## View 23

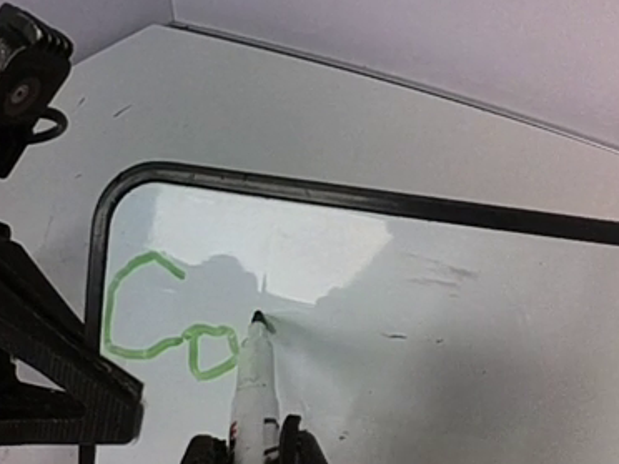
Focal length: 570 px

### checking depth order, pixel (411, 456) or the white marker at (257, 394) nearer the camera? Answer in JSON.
{"answer": "white marker at (257, 394)"}

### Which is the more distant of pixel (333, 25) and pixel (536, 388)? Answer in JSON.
{"answer": "pixel (333, 25)"}

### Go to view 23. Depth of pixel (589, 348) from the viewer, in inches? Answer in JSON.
{"answer_in": 5.3}

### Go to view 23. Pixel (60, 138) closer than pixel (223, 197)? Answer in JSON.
{"answer": false}

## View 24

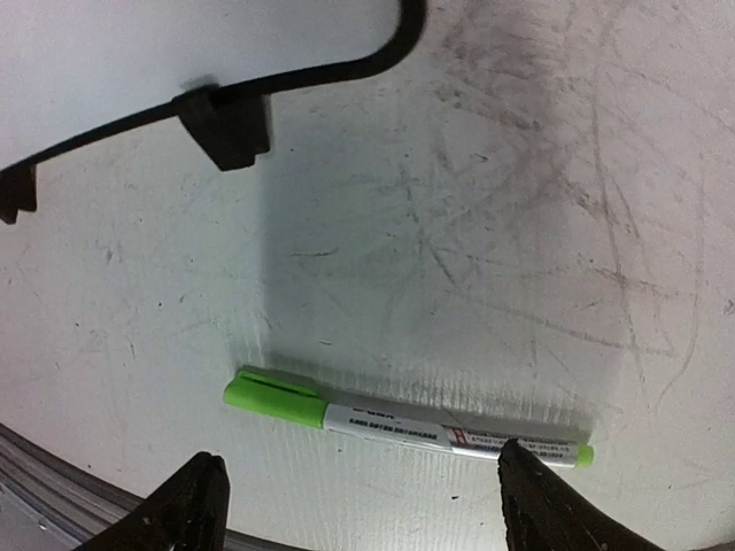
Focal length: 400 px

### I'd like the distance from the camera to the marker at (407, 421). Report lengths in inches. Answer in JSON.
{"answer_in": 5.3}

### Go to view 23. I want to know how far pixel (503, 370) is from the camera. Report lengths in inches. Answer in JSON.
{"answer_in": 5.5}

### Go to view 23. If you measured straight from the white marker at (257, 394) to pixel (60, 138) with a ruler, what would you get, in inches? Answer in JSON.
{"answer_in": 19.7}

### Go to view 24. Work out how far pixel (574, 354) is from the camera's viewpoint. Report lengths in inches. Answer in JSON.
{"answer_in": 4.7}

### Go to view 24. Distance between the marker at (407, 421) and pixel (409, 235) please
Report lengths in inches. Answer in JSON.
{"answer_in": 2.6}

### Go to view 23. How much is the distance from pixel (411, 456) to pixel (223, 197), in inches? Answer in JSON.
{"answer_in": 3.4}

